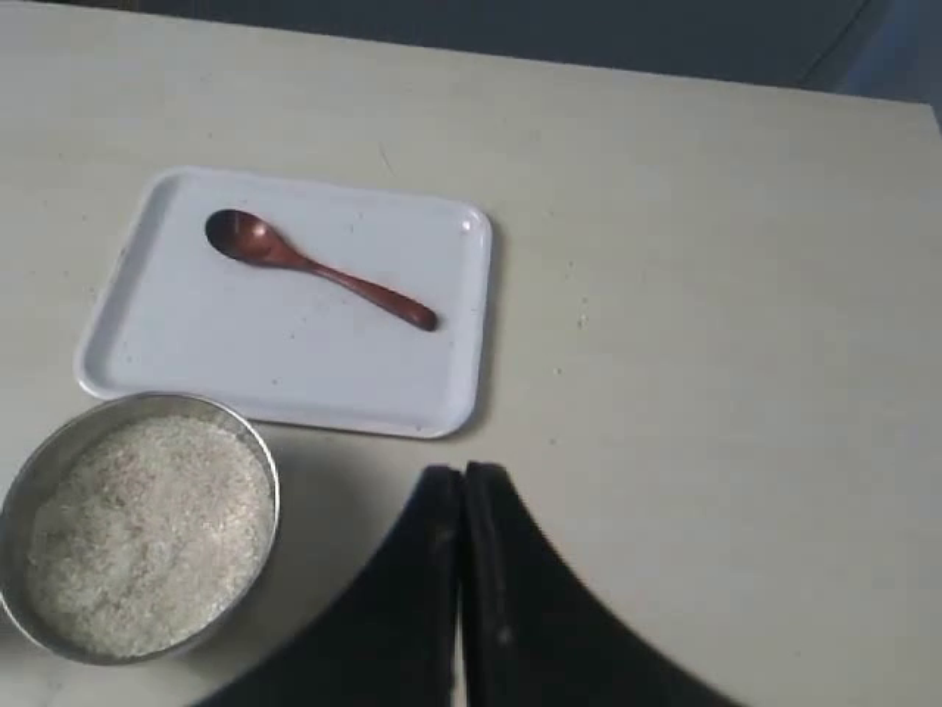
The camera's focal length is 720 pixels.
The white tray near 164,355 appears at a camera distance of 0.481m.
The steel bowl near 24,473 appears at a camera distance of 0.374m.
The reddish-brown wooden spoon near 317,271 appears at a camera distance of 0.517m.
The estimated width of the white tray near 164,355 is 0.259m.
